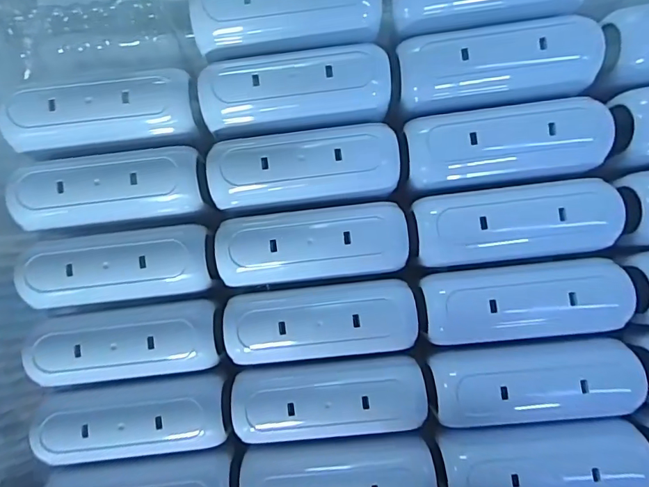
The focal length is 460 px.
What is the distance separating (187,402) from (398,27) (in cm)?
17.2

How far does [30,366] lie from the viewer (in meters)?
0.17

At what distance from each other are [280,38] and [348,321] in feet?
0.38

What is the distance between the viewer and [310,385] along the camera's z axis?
0.18m

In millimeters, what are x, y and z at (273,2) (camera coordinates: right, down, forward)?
(-20, -94, 179)

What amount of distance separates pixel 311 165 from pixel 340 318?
6.0 cm

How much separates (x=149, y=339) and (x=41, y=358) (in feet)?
0.14

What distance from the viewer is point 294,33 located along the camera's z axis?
0.19 metres

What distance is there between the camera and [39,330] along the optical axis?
0.577 ft

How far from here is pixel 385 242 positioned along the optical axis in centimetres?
18.0

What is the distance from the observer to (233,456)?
0.18 metres

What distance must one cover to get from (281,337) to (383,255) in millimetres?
51

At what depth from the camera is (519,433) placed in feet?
0.62

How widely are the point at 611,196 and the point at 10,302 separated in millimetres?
237

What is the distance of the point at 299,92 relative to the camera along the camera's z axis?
184 millimetres

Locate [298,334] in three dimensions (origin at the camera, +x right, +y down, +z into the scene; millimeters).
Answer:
(-10, 35, 177)

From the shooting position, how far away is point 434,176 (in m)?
0.19

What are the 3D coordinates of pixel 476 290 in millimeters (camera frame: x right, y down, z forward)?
(61, 19, 190)
